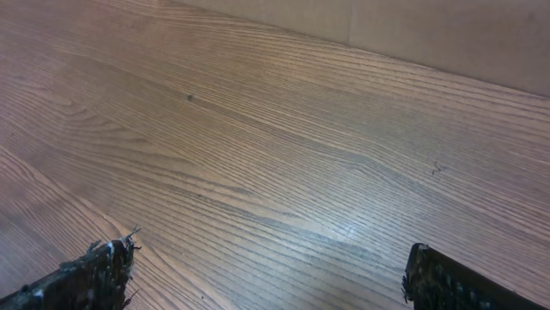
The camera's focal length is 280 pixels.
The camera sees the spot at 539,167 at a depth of 30.5 centimeters.
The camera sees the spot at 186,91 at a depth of 44.4 centimeters.
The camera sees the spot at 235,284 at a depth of 32.5 centimeters.
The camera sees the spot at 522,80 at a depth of 32.8 centimeters.
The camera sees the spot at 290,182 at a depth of 35.6 centimeters.
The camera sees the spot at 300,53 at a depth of 42.5 centimeters.
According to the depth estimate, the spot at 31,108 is 50.4 centimeters from the camera.
